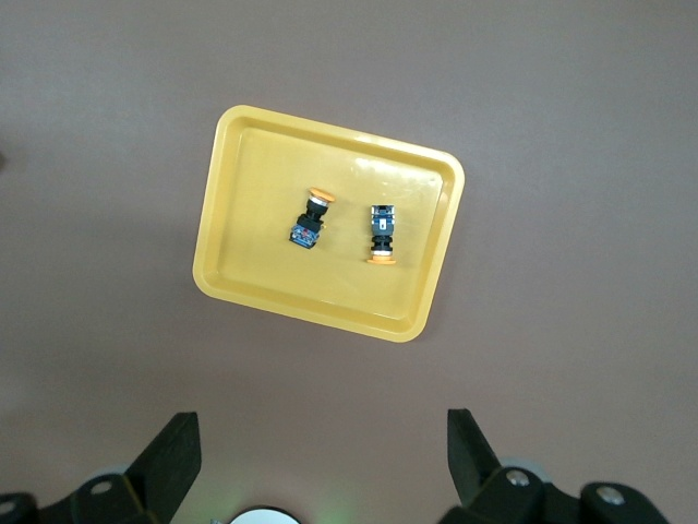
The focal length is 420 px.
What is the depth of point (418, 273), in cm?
59.2
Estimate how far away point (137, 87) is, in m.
0.58
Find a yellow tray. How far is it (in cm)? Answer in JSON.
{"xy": [273, 155], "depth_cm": 57.8}
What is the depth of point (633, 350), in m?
0.59
